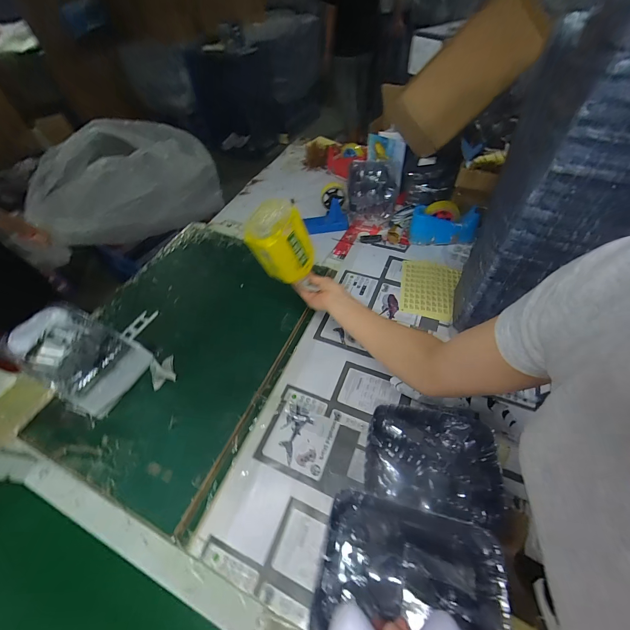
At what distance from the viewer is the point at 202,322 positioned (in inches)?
32.72

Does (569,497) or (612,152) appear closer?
(569,497)

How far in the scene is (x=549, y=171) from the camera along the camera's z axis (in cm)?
38.5

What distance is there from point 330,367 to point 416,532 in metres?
0.37

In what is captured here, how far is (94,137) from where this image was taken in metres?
1.18

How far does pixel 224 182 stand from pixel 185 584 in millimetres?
2058

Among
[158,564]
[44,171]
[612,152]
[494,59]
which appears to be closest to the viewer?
[612,152]

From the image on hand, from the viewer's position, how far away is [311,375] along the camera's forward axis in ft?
2.29

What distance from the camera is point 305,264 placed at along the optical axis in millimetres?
567

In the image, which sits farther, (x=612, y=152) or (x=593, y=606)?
(x=612, y=152)

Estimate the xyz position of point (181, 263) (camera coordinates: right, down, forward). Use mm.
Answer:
(-441, -169, 951)

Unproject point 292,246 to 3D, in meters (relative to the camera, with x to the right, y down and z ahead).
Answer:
(-0.040, -0.124, 0.520)

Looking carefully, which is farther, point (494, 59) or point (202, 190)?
point (202, 190)

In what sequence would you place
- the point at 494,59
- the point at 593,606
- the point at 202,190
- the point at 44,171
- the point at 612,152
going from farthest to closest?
the point at 202,190 → the point at 44,171 → the point at 494,59 → the point at 612,152 → the point at 593,606

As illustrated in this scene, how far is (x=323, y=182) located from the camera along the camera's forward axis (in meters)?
1.25

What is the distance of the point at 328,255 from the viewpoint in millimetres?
950

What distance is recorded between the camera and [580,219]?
0.40 meters

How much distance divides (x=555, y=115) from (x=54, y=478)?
1050 millimetres

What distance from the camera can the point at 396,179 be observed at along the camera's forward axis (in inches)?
39.05

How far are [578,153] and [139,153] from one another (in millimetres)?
1381

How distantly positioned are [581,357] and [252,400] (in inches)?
22.90

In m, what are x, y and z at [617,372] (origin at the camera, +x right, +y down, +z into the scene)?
(0.201, 0.038, 0.191)

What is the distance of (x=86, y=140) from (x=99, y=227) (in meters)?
0.34
